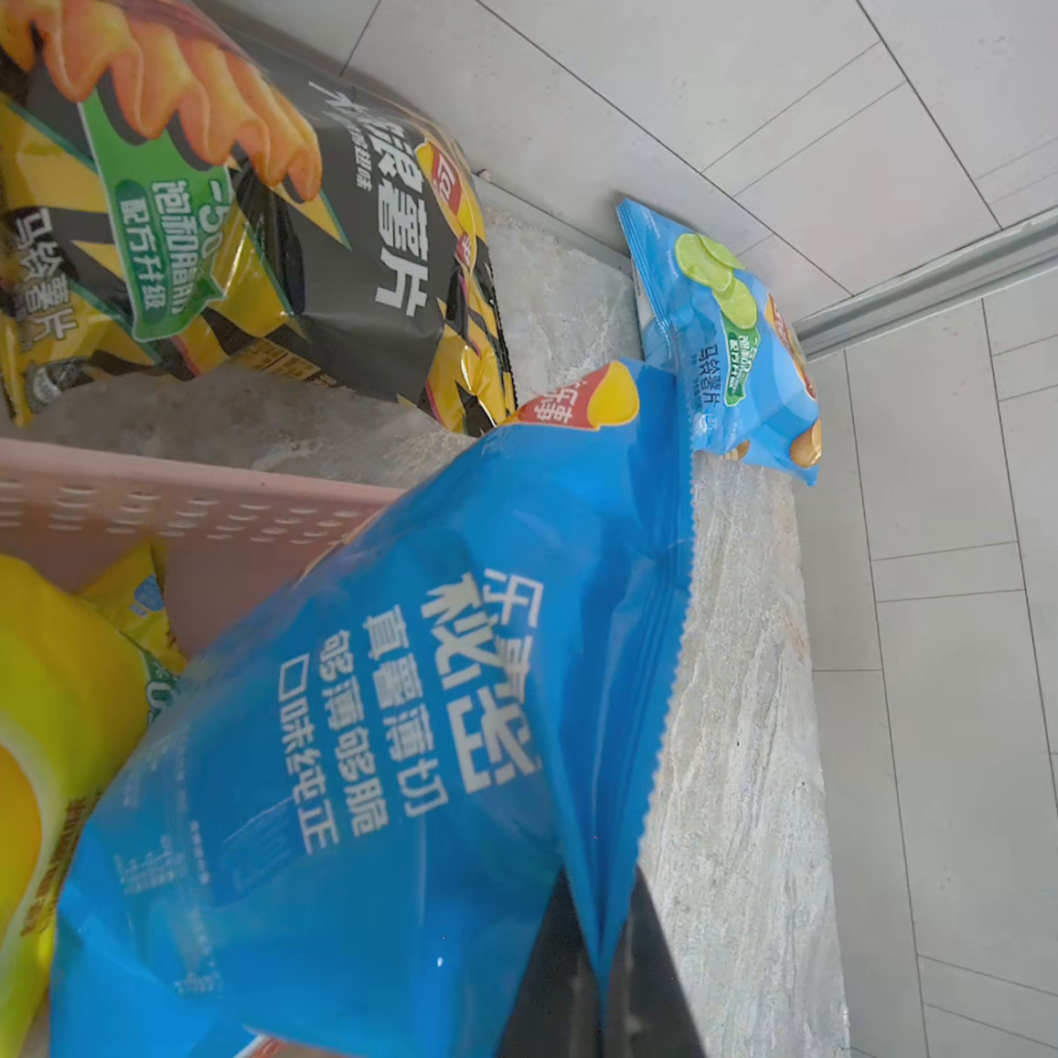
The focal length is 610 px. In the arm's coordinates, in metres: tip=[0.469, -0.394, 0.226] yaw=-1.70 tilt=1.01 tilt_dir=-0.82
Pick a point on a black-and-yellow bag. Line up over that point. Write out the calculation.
Black-and-yellow bag: at (283, 244)
Going straight down, the gripper lands at: (230, 767)
Gap right in the image ≈ -0.026 m, after correcting for the viewing angle (in raw pixels, the point is right of the landing spot)
Gap up in the image ≈ 0.156 m
Image right, in the arm's axes = (cos(yaw), sin(yaw)) = (cos(-1.70), sin(-1.70)) = (-0.129, -0.992)
Image up, in the arm's axes = (-sin(yaw), cos(yaw)) = (0.992, -0.129)
Move = gap right · image right + gap up · image up = -0.026 · (-0.129, -0.992) + 0.156 · (0.992, -0.129) = (0.158, 0.006) m
Target = tip + move = (0.469, -0.394) + (0.158, 0.006) = (0.627, -0.388) m
Distance to move = √(0.158² + 0.006²) = 0.158 m
Lined up before the move (within 0.02 m)? 0.158 ≥ 0.02, so no
